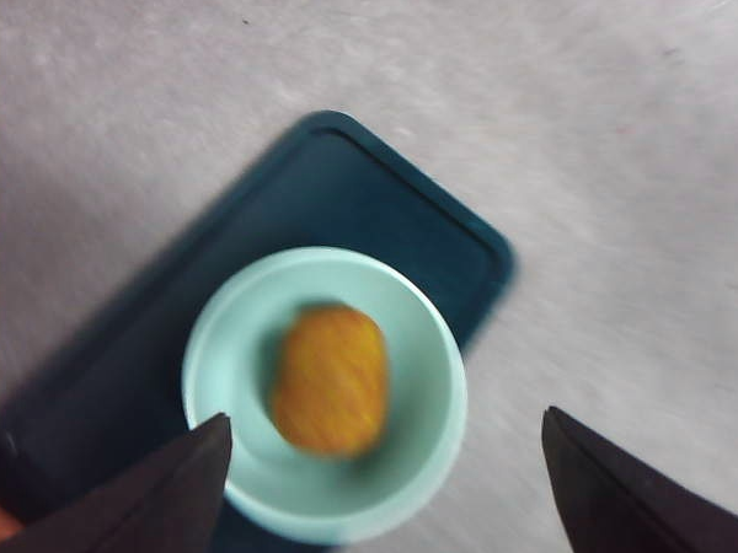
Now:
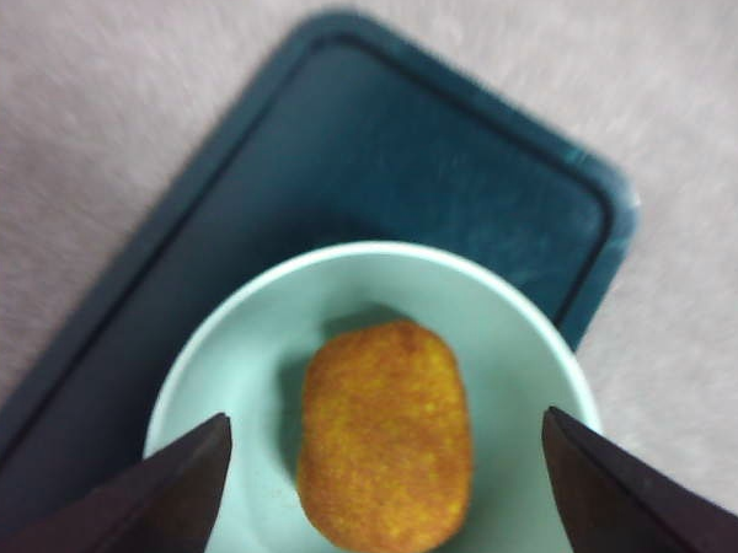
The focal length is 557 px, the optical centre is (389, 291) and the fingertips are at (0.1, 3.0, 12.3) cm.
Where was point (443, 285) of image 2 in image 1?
[377, 286]
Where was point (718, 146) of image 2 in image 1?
[576, 233]
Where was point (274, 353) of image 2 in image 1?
[263, 328]
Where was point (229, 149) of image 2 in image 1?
[249, 189]
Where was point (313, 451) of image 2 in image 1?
[288, 383]
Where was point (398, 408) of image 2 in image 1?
[344, 359]
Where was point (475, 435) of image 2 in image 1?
[392, 386]
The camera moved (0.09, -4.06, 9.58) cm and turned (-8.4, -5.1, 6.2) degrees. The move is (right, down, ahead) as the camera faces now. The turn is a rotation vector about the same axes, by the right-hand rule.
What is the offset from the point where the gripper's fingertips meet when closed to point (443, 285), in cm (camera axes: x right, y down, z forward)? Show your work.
Same point in image 1: (377, 286)
Lens distortion: small
Corrected for the turn = (377, 286) rotated by (8.4, 5.1, -6.2) degrees = (422, 202)
Disparity in y = 202 - 285 = -83 px
Pixels from centre = 202 - 291 = -89 px
Depth = (focal length * move down - pixels from centre * move ahead) / disparity = (557 * (-4.06) - (-89) * 9.58) / (-83) = (-2261.42 - (-852.62)) / (-83) = -1408.8 / (-83) = 17.0 cm
Right of the camera = (x - centre x) * depth / focal length = (443 - 389) * 17.0 / 557 = 1.6 cm
Down from the camera = (y - centre y) * depth / focal length = (285 - 291) * 17.0 / 557 = -0.2 cm
From the fingertips = (right, down, depth) - fingertips = (1.6, -0.2, 17.0) - (0.1, 3.0, 12.3) = (1.5, -3.2, 4.7) cm
Between the fingers? no
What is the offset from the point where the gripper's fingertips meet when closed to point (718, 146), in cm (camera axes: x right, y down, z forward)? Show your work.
Same point in image 1: (576, 233)
Lens distortion: small
Corrected for the turn = (576, 233) rotated by (8.4, 5.1, -6.2) degrees = (627, 121)
Disparity in x = 627 - 718 = -91 px
Pixels from centre = 627 - 389 = 238 px
Depth = (focal length * move right - pixels from centre * move ahead) / disparity = (557 * 0.09 - 238 * 9.58) / (-91) = (50.13 - 2280.04) / (-91) = -2229.91 / (-91) = 24.5 cm
Right of the camera = (x - centre x) * depth / focal length = (718 - 389) * 24.5 / 557 = 14.5 cm
Down from the camera = (y - centre y) * depth / focal length = (146 - 291) * 24.5 / 557 = -6.4 cm
From the fingertips = (right, down, depth) - fingertips = (14.5, -6.4, 24.5) - (0.1, 3.0, 12.3) = (14.4, -9.4, 12.2) cm
Between the fingers? no
